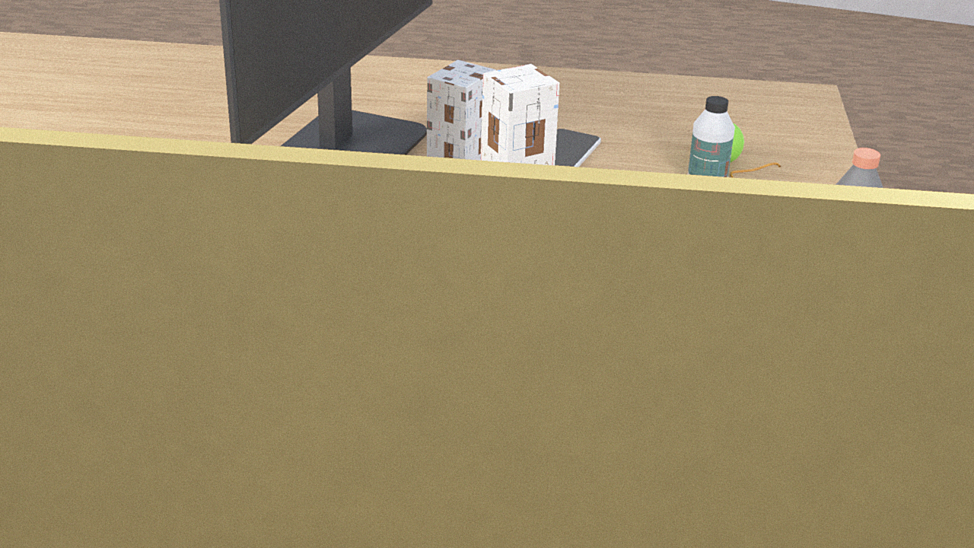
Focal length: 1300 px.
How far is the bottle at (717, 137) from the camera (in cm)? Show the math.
Real size ~ 5.4 cm
Edge pixels: (693, 134), (733, 139)
Size in the image = sqrt((733 - 693)**2 + (139 - 134)**2) = 40 px
Distance = focal length * real size / size in the image = 1300 * 5.4 / 40 = 175.5 cm
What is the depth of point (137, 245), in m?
0.84
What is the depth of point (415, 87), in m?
2.06
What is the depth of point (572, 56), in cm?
391.9
